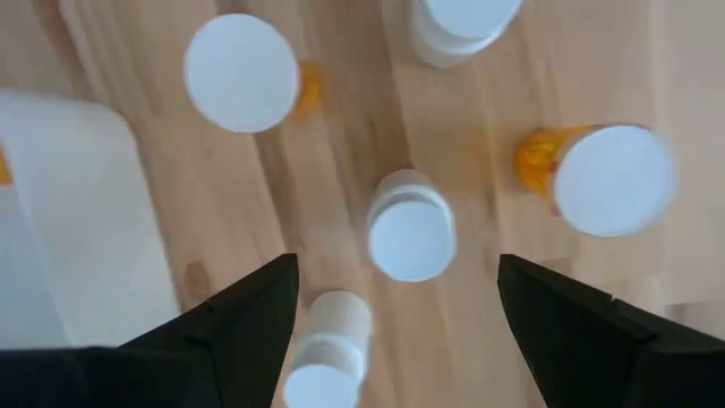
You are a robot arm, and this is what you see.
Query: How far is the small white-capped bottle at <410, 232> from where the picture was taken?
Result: Maybe 151 mm.
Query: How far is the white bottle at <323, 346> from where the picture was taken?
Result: Maybe 182 mm.
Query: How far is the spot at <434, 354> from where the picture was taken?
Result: Maybe 243 mm.
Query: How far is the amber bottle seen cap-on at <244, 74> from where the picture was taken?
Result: Maybe 146 mm.
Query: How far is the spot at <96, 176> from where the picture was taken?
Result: Maybe 196 mm.
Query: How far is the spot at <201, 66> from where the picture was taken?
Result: Maybe 146 mm.
